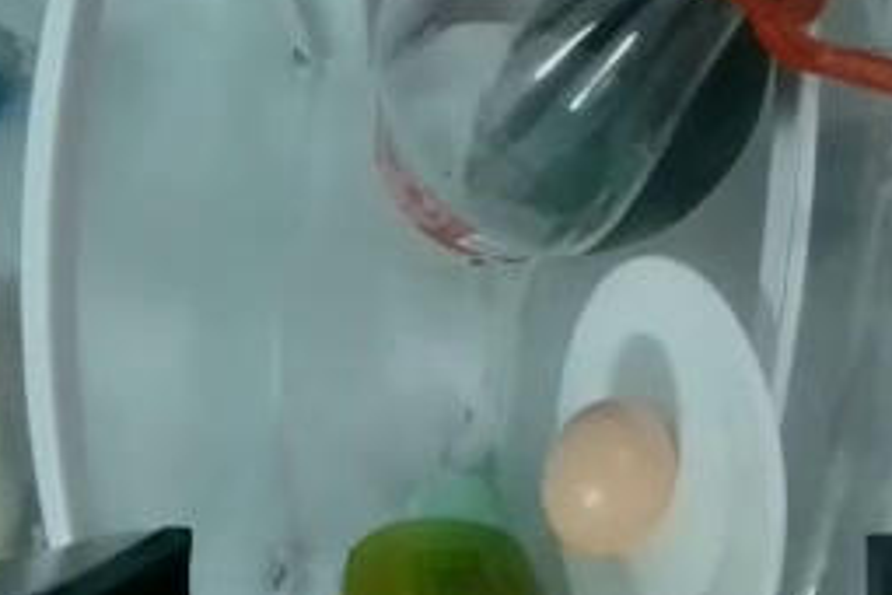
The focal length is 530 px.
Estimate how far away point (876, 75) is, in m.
0.07
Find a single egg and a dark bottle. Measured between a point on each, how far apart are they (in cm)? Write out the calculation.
Single egg: pixel (610, 474), depth ≈ 16.2 cm
Dark bottle: pixel (613, 82), depth ≈ 9.6 cm
Offset in the image plane ≈ 9.8 cm
Depth offset = 16.2 - 9.6 = 6.6 cm
Straight-line distance = sqrt(offset in the image plane^2 + depth offset^2) = sqrt(9.8^2 + 6.6^2) = 11.8 cm
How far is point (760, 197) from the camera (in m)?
0.14
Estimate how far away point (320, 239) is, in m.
0.36
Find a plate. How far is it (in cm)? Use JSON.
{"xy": [690, 537], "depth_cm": 15.7}
